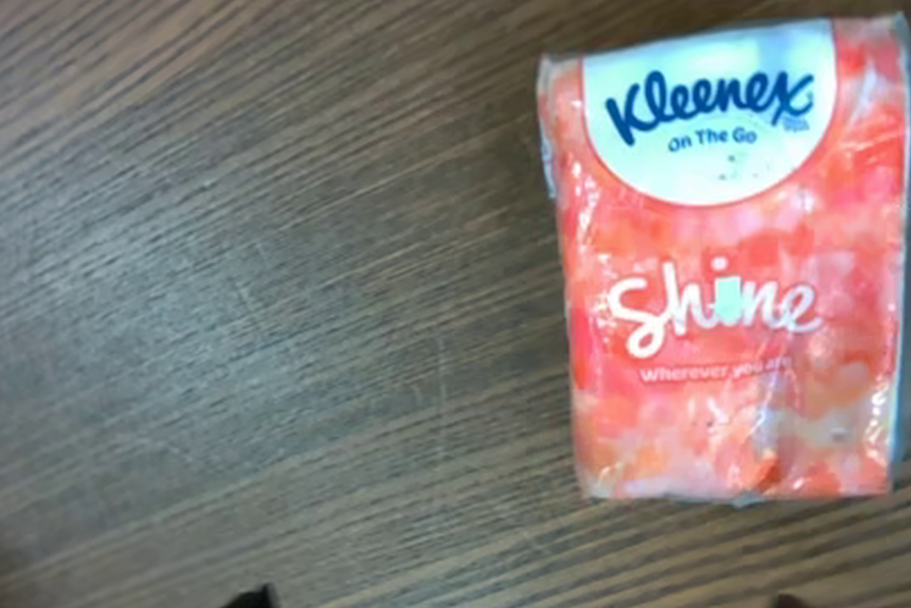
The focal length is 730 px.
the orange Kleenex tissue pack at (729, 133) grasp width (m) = 0.052
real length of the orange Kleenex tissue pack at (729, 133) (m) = 0.075
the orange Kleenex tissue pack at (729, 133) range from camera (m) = 0.107
